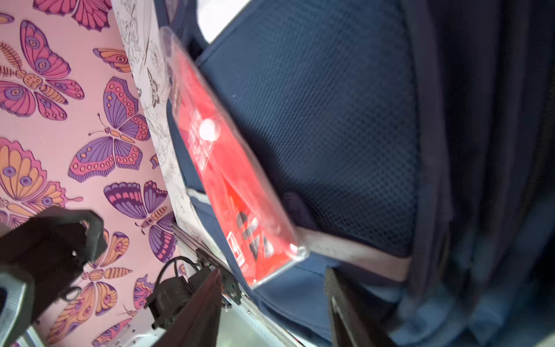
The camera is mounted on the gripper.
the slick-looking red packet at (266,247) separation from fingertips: 0.021 m
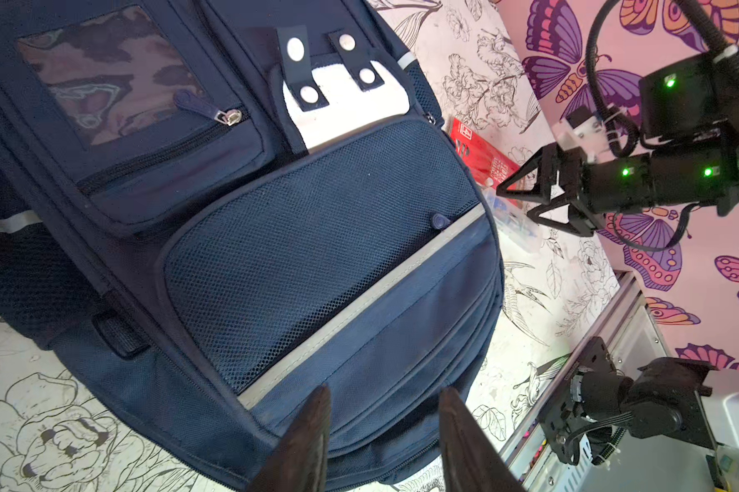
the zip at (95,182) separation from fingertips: 0.209 m
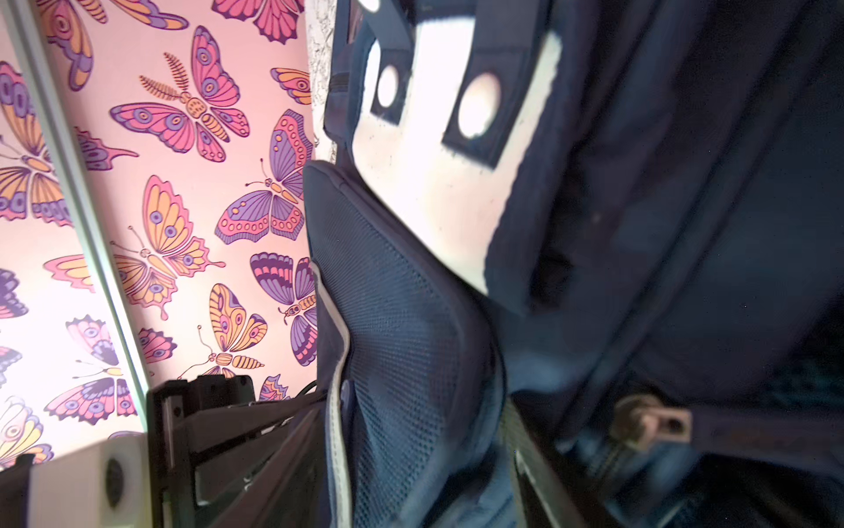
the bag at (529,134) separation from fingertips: 0.085 m
